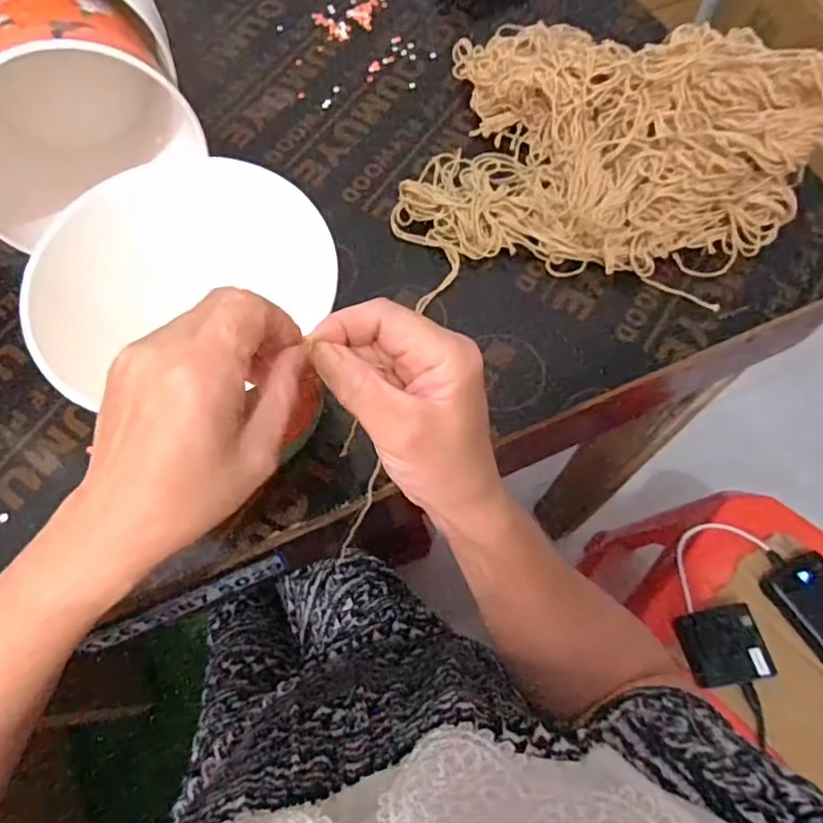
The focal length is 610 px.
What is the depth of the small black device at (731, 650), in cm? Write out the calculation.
Endpoints: (711, 606), (739, 685)
Physical span ≈ 8.9 cm
Span in the image = sqrt((739 - 711)^2 + (685 - 606)^2) = 84 px
Depth = focal length * physical span / span in the image = 610 * 8.9 / 84 = 64.6 cm
